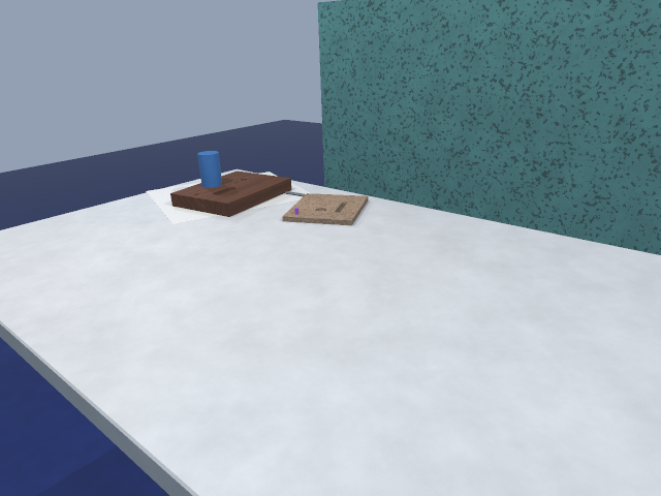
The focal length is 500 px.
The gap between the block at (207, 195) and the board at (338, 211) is 6.2 cm.
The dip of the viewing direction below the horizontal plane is 23 deg.
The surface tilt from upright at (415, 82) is 0 deg.
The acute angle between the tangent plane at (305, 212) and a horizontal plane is 1 deg.
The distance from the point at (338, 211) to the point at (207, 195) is 25.5 cm.
